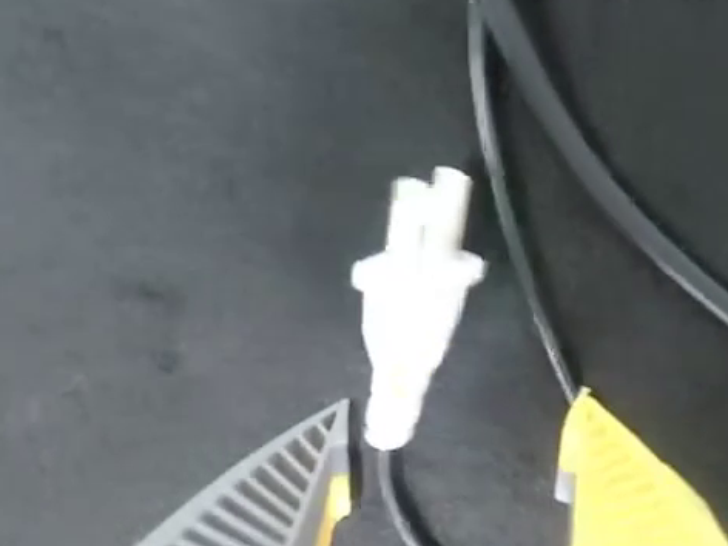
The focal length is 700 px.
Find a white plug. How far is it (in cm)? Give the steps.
Position in the image: (415, 284)
Edge pixels: (352, 281), (455, 326)
Span in the image = √((455 - 352)² + (326 - 281)²) = 112 px
Actual span ≈ 2.1 cm
Distance from the camera = focal length · actual span / span in the image = 700 · 2.1 / 112 = 13.1 cm
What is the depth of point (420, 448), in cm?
14.7
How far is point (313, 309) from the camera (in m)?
0.14
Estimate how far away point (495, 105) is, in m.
0.13
